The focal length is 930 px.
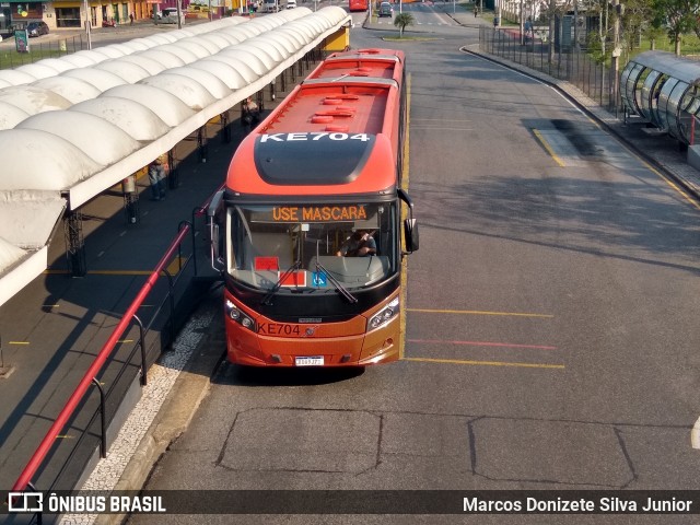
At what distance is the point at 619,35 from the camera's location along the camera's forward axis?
43.4 metres

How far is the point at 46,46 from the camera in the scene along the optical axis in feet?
253

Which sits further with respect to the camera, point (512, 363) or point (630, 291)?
point (630, 291)

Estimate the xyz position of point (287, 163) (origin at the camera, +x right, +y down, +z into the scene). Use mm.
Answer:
(-852, -1341, 12664)

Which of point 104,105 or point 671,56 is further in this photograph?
point 671,56

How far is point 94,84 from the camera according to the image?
26906 millimetres

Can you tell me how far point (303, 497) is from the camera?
10227mm

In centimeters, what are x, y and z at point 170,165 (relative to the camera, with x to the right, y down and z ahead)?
(-502, -270, 2606)

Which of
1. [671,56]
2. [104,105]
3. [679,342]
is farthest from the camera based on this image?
[671,56]

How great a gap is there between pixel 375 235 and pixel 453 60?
50.8 meters

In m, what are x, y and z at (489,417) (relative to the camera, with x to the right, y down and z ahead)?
(1.82, 2.02, 12.23)

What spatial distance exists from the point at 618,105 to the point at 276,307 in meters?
29.4

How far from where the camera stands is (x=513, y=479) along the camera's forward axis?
1059cm

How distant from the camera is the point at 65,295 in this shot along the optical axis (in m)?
17.4

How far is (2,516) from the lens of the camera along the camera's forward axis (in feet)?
31.5

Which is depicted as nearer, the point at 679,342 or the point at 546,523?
the point at 546,523

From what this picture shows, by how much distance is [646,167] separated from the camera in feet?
94.2

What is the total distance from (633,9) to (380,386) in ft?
124

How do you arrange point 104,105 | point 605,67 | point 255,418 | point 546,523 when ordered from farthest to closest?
point 605,67, point 104,105, point 255,418, point 546,523

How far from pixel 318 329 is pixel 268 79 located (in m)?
22.4

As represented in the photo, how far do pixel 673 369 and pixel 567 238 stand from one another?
285 inches

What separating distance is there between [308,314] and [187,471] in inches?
103

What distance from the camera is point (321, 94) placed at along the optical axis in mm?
19438
